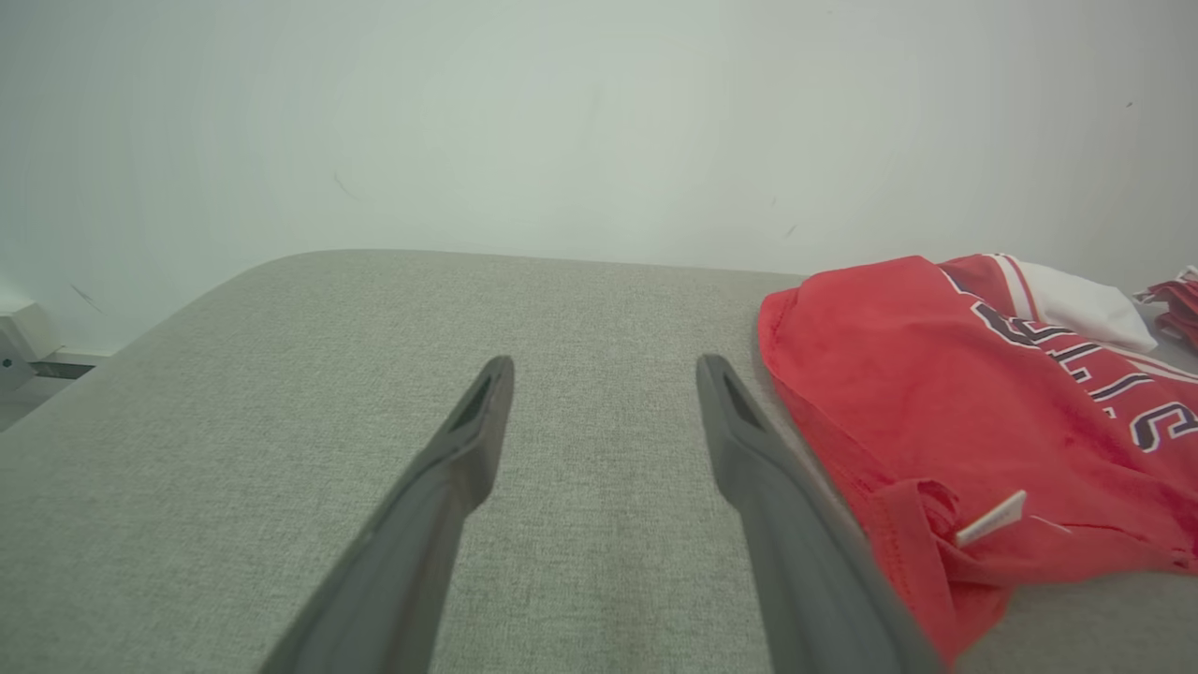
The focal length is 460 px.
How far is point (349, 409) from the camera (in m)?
0.249
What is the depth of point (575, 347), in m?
0.301
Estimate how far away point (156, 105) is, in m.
0.522
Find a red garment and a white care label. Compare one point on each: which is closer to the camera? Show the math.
Red garment: pixel (962, 405), depth ~ 22.5 cm
White care label: pixel (1004, 516), depth ~ 15.3 cm
Depths: 15.3 < 22.5
Closer to the camera: white care label
